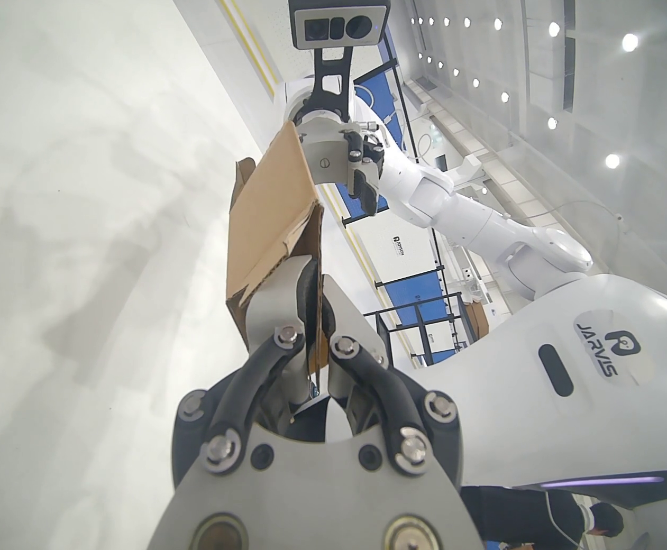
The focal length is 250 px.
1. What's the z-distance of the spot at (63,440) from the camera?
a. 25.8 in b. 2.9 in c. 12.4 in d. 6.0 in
d
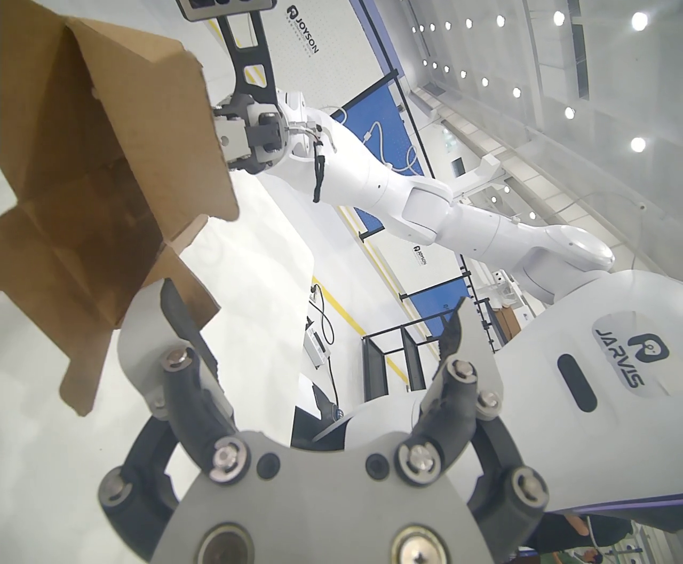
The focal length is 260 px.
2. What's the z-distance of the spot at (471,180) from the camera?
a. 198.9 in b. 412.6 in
a
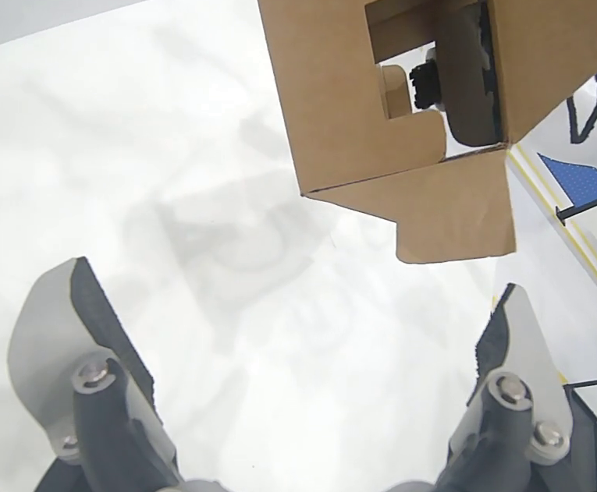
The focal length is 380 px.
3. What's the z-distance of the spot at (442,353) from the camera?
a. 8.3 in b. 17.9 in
b
